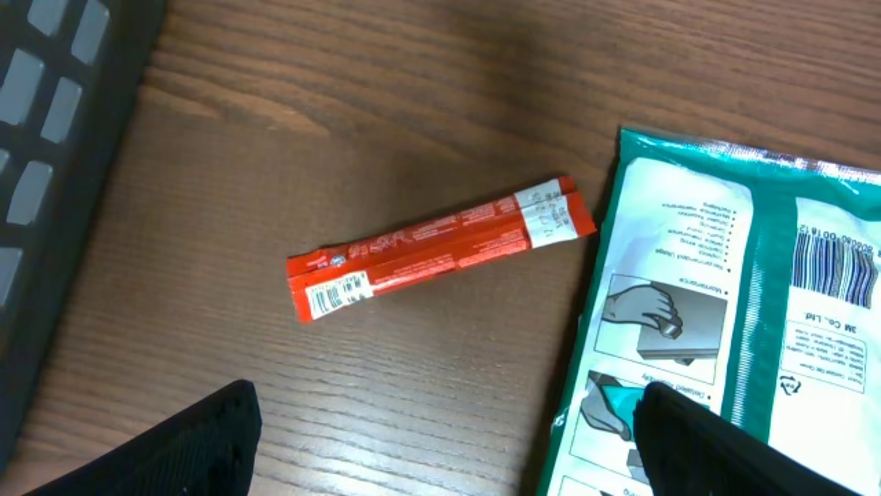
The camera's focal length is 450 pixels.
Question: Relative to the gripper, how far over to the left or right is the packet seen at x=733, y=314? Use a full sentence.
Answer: Measured left/right from the fingertips, the packet seen at x=733, y=314 sits 0.130 metres to the right.

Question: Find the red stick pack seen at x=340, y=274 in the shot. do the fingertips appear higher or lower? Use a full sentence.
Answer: The fingertips are lower in the shot.

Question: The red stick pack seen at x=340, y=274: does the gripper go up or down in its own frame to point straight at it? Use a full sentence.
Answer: To aim directly at the red stick pack seen at x=340, y=274, the end effector must shift, in its own frame, down.

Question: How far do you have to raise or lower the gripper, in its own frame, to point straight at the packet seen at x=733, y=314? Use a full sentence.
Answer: The TCP, moving up or down in the gripper's own frame to center on the packet seen at x=733, y=314, needs to go 0.041 metres down.

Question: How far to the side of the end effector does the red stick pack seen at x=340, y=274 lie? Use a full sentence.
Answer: The TCP must translate sideways to align with the red stick pack, by 0.052 metres to the left.

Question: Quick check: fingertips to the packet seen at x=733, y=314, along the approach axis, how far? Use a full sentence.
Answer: Projected onto the approach axis, the distance from the fingertips to the packet seen at x=733, y=314 comes to 0.094 metres.

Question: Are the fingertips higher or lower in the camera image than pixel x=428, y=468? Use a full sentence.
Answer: The fingertips are higher in the camera image.

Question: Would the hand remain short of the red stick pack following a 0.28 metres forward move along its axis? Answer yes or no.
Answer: no

